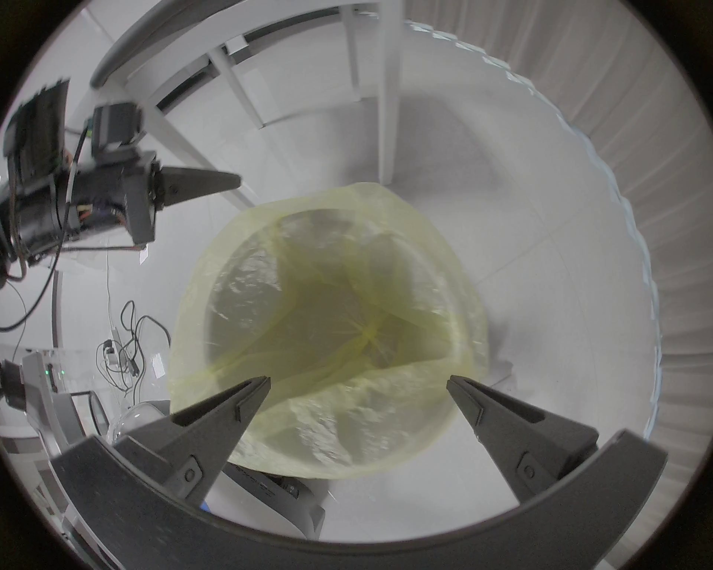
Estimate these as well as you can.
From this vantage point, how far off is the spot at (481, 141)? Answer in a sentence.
The range from the camera to the spot at (481, 141) is 41.0 cm.
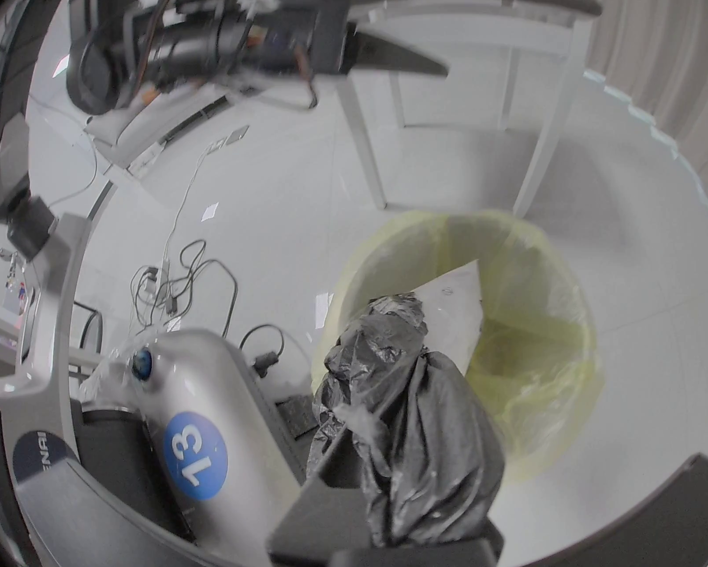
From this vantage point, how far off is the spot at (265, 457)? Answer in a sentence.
The range from the camera to the spot at (265, 457) is 19.1 cm.
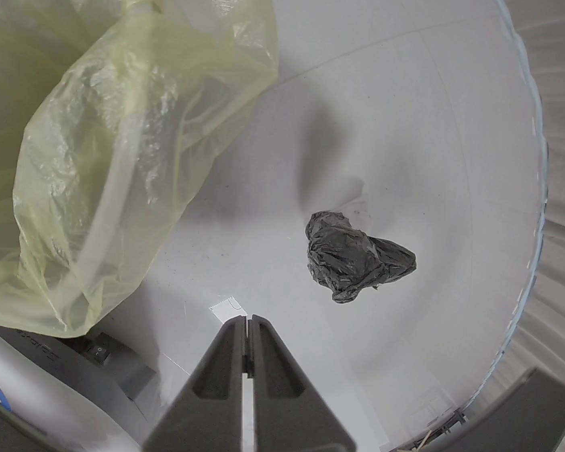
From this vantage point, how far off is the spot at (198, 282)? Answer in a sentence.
The range from the camera to the spot at (198, 282) is 33.0 cm.
